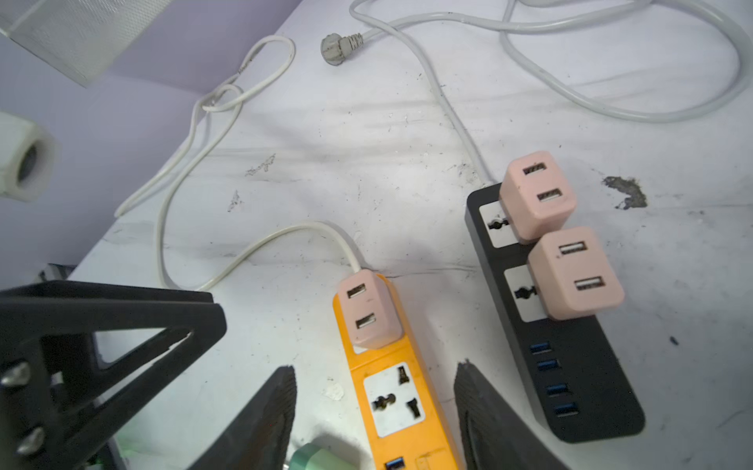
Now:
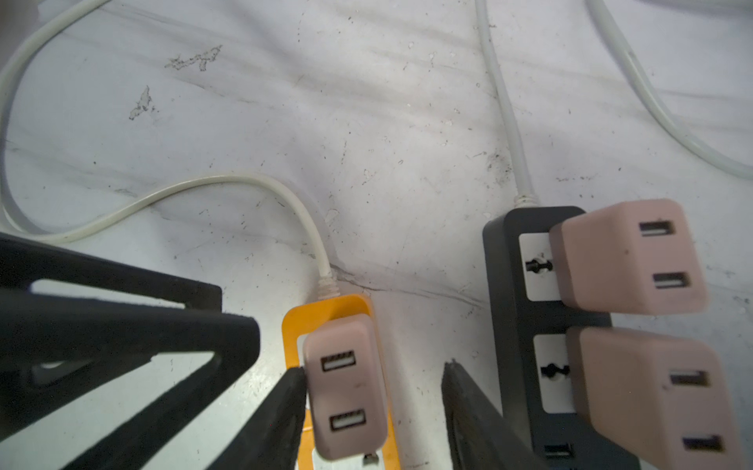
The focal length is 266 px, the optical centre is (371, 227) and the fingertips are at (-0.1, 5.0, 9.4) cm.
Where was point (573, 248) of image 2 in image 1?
[507, 201]
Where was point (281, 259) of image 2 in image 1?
[328, 272]
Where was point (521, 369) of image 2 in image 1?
[500, 296]
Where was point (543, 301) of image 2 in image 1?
[505, 246]
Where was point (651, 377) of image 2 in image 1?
[546, 253]
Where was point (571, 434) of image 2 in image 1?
[547, 332]
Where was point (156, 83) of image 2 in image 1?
[241, 186]
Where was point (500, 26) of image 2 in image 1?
[448, 84]
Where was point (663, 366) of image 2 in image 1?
[554, 245]
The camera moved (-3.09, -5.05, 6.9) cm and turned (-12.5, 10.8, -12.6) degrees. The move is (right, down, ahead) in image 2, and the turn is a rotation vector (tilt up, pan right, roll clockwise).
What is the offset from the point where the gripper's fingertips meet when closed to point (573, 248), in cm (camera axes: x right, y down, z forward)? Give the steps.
Match in image 1: (507, 201)
Lens distortion: small
With the camera's turn undone = (507, 201) rotated by (12.5, -10.8, 12.6) degrees = (461, 169)
Disparity in x = 461 − 573 = -112 px
Pixels from centre = 461 − 371 = 90 px
Depth = (focal length × move right − pixels from centre × move ahead) / disparity = (266 × (-3.09) − 90 × 6.9) / (-112) = (-821.94 − 621) / (-112) = -1442.94 / (-112) = 12.9 cm
Right of the camera = (x − centre x) × depth / focal length = (573 − 371) × 12.9 / 266 = 9.8 cm
Down from the camera = (y − centre y) × depth / focal length = (248 − 227) × 12.9 / 266 = 1.0 cm
Offset = (right, down, depth) − fingertips = (9.8, 1.0, 12.9) − (-0.1, 5.0, 9.4) = (9.9, -4.0, 3.5) cm
Is that point where the fingertips would close? no
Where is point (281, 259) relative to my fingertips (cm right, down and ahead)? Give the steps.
Match in image 1: (328, 272)
Lens distortion: small
With the camera's turn undone = (328, 272) rotated by (12.5, -10.8, 12.6) degrees = (272, 198)
Disparity in y = 198 − 259 = -61 px
Pixels from centre = 198 − 227 = -29 px
Depth = (focal length × move down − pixels from centre × move ahead) / disparity = (266 × (-5.05) − (-29) × 6.9) / (-61) = (-1343.3 − (-200.1)) / (-61) = -1143.2 / (-61) = 18.7 cm
Right of the camera ≈ -6.4 cm
Down from the camera ≈ 2.1 cm
Offset = (right, down, depth) − fingertips = (-6.4, 2.1, 18.7) − (-0.1, 5.0, 9.4) = (-6.3, -2.9, 9.3) cm
Is that point where the fingertips would close? no
